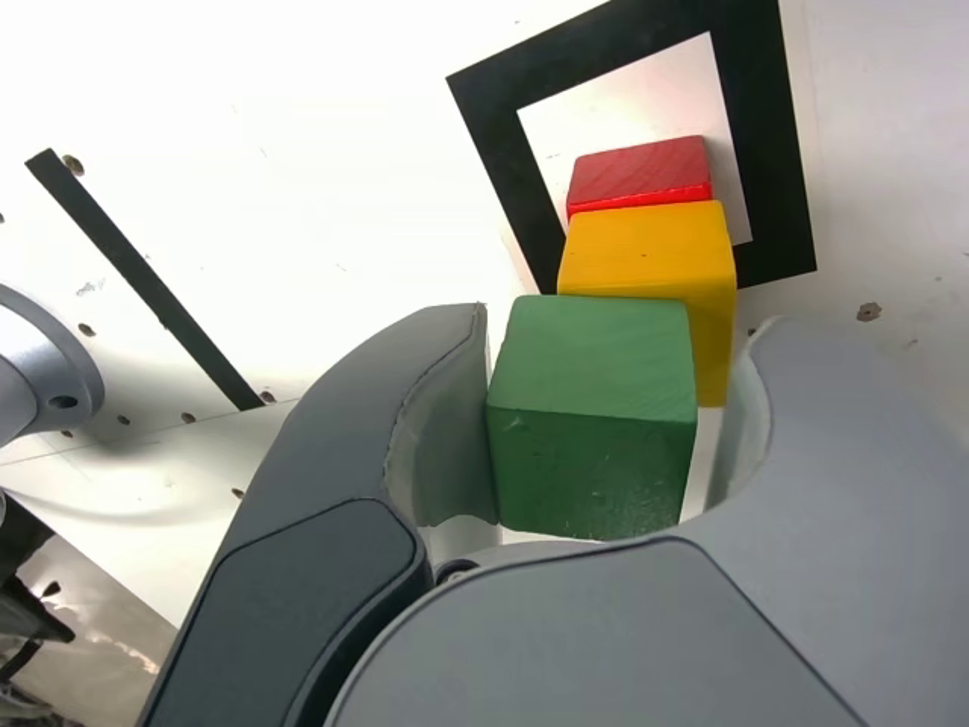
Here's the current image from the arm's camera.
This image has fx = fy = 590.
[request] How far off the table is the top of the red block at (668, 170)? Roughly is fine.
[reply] Approximately 40 mm.
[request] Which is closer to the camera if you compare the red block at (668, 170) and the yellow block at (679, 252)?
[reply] The yellow block.
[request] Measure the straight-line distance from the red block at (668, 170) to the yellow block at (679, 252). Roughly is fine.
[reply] Approximately 45 mm.
